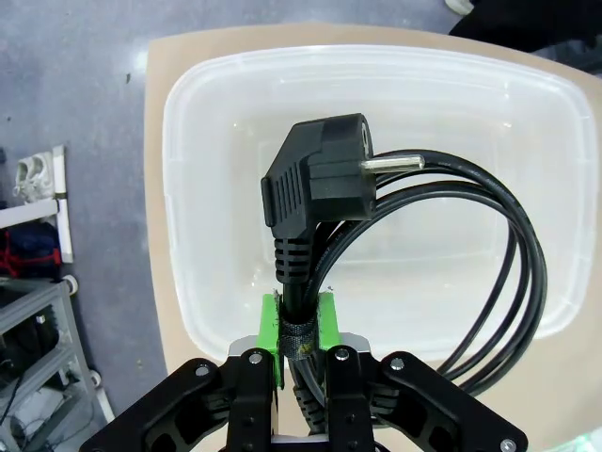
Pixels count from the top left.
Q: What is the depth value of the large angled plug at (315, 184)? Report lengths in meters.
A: 0.117 meters
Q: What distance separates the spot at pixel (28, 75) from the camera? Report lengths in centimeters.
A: 113.0 centimeters
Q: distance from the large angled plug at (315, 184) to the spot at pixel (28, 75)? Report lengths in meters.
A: 1.809 meters
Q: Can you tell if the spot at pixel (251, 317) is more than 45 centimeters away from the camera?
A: no
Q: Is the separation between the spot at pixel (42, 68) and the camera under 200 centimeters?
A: yes
